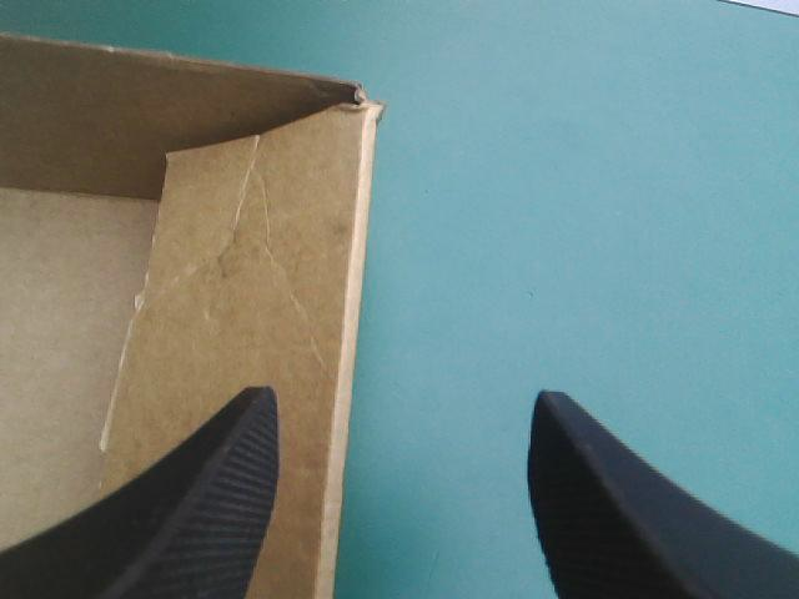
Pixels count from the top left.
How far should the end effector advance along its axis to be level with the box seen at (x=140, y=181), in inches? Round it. 6
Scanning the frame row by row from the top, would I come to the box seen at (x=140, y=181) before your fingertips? yes
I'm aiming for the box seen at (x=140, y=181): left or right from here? left
